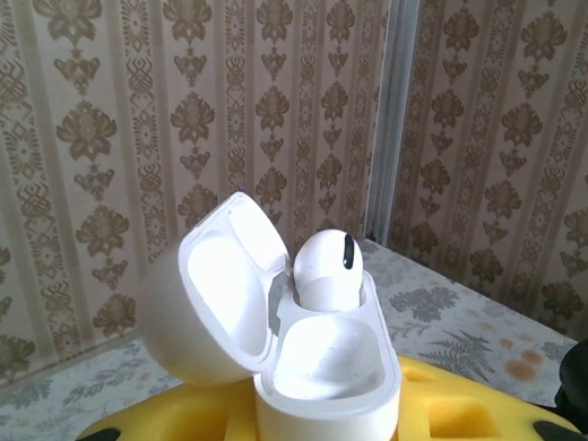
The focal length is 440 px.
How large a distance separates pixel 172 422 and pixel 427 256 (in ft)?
2.985

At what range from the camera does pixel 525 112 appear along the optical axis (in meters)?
0.696

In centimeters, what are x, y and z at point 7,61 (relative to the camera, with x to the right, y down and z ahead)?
(-29.8, -16.6, 46.9)

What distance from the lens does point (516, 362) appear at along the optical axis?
24.27 inches

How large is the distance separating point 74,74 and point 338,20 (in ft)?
1.415

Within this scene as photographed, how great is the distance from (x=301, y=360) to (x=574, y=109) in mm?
735

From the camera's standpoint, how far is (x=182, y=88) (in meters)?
0.602

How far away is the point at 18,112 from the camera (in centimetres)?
49.2

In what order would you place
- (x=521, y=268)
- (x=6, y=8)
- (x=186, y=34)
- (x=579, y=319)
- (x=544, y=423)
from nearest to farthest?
(x=544, y=423) → (x=6, y=8) → (x=186, y=34) → (x=579, y=319) → (x=521, y=268)

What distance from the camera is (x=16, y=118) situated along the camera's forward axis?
0.492 meters

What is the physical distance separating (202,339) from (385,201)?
0.928 m

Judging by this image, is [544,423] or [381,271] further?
[381,271]

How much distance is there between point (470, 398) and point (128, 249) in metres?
0.624

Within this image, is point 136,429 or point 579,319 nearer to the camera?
point 136,429

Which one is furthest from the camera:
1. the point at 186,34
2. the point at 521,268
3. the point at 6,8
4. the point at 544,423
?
the point at 521,268

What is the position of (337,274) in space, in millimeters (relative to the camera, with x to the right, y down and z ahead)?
(9, 10, 86)

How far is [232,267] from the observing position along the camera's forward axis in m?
0.072

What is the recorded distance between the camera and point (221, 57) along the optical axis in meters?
0.621

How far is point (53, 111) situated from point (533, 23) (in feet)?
2.240

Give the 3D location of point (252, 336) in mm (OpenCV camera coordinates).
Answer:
(-6, 17, 64)

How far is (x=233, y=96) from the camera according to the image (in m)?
0.657

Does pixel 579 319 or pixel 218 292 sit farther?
pixel 579 319

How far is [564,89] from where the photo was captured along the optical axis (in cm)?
64.2
